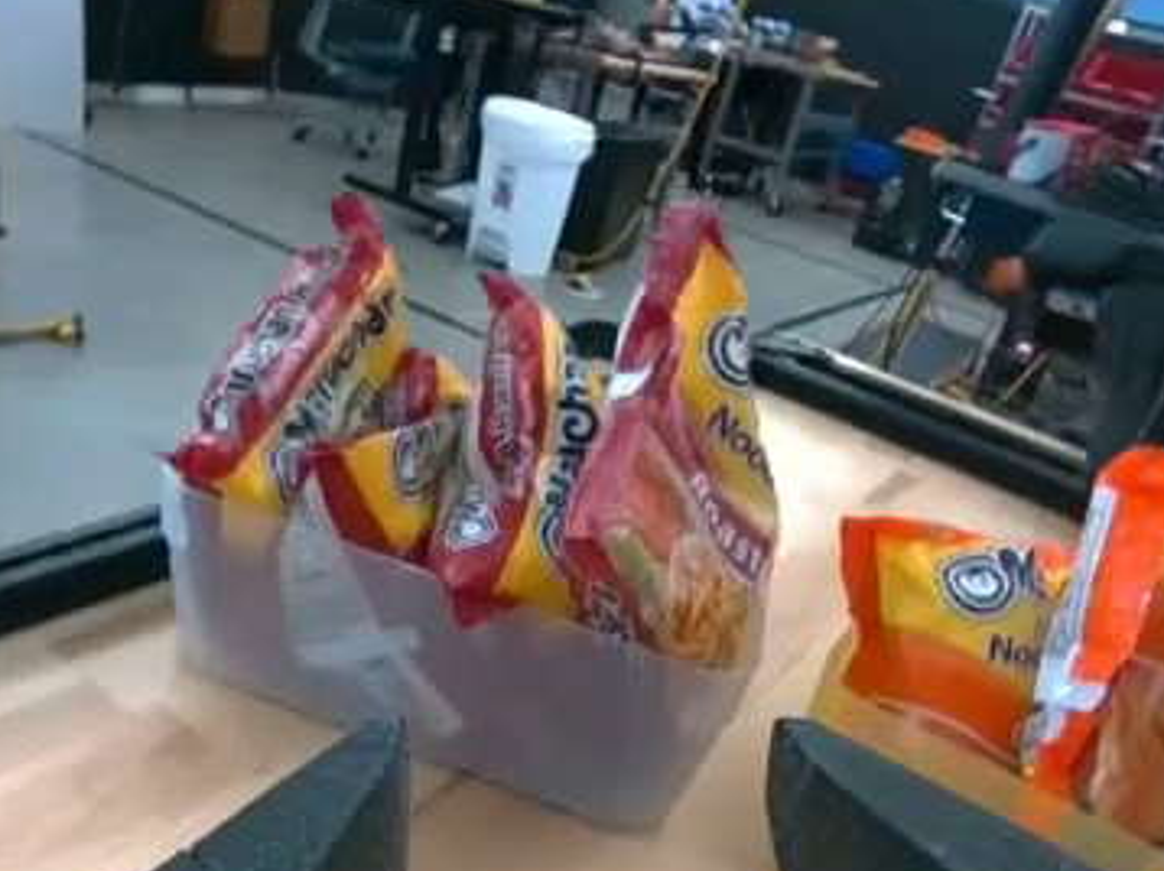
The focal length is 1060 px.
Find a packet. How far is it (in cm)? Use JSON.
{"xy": [954, 589], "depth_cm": 30.4}
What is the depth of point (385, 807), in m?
0.090
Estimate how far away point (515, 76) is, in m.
4.524
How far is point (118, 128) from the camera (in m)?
4.870
